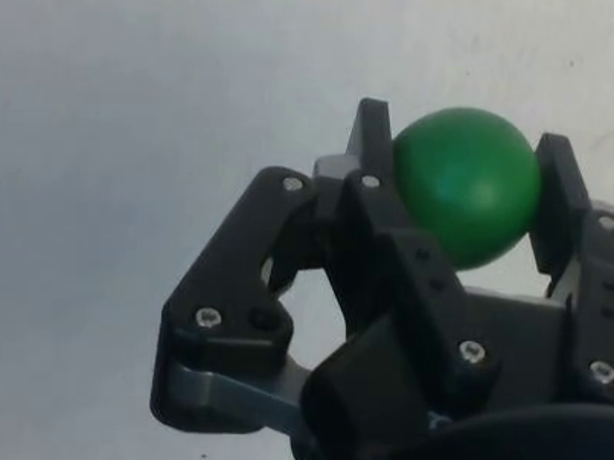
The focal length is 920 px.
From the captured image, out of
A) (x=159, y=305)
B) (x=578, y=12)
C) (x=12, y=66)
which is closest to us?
(x=578, y=12)

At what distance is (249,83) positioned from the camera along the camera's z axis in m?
0.448

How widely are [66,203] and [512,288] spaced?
23.8cm

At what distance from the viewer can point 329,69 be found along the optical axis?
442 mm

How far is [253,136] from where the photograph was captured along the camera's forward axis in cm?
46.1

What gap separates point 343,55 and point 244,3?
0.165ft

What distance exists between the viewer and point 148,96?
1.495 feet

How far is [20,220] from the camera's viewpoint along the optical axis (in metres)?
0.495

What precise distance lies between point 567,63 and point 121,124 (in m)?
0.215

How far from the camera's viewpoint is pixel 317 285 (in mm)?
502

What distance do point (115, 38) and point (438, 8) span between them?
0.149 metres

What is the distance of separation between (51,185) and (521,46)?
243 millimetres

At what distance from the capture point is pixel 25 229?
19.58 inches

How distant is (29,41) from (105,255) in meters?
0.117

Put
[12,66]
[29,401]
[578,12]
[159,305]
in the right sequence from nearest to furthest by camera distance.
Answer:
[578,12] < [12,66] < [159,305] < [29,401]

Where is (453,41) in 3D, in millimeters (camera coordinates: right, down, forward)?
(67, -86, 431)

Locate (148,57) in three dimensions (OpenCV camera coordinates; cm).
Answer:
(-7.4, -8.1, 44.6)

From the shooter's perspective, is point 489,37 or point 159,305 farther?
point 159,305

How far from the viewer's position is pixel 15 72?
0.455m

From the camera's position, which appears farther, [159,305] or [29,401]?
[29,401]

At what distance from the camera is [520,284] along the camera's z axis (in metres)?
0.489

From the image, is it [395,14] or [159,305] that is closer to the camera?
[395,14]

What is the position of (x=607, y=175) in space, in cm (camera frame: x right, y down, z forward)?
(14.9, -2.7, 45.7)
